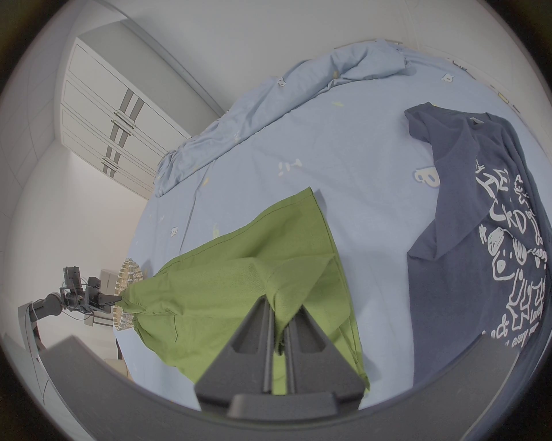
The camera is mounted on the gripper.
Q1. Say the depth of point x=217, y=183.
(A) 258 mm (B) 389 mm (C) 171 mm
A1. (B) 389 mm

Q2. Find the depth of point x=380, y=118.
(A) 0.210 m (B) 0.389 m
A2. (A) 0.210 m

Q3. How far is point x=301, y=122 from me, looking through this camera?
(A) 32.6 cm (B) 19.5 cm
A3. (A) 32.6 cm

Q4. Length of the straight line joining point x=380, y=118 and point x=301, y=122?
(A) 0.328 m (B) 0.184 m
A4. (B) 0.184 m

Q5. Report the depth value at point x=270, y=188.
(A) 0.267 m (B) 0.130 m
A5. (A) 0.267 m

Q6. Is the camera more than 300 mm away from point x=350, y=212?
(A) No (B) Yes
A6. (A) No

